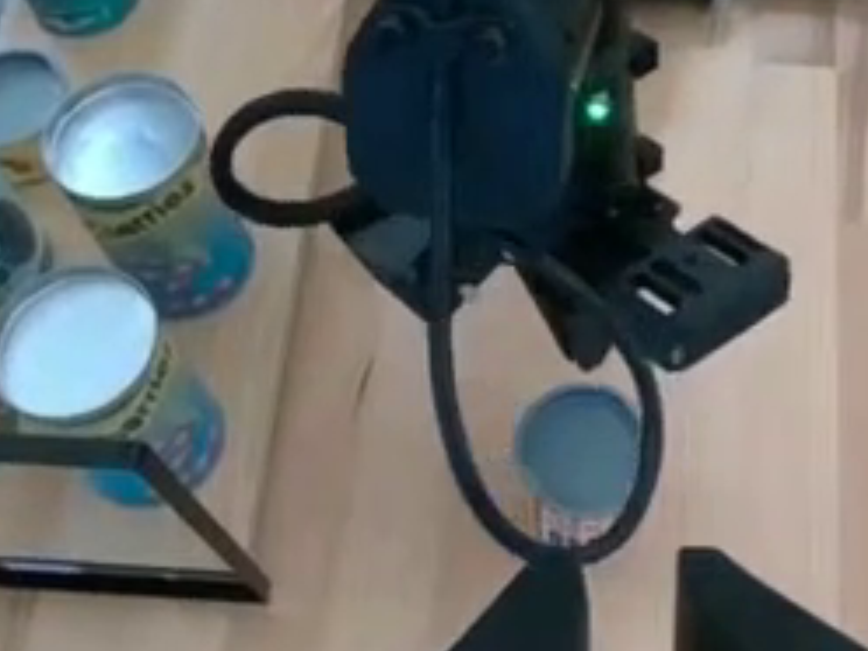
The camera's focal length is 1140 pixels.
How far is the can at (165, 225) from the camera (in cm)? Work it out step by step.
Actual size ≈ 11.5 cm
Edge pixels: (95, 84), (209, 312)
Apparent size = √((209 − 95)² + (312 − 84)²) = 255 px
Depth = focal length × actual size / apparent size = 1140 × 11.5 / 255 = 51.4 cm
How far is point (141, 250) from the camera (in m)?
0.497
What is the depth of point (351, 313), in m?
0.604
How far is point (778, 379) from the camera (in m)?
0.576
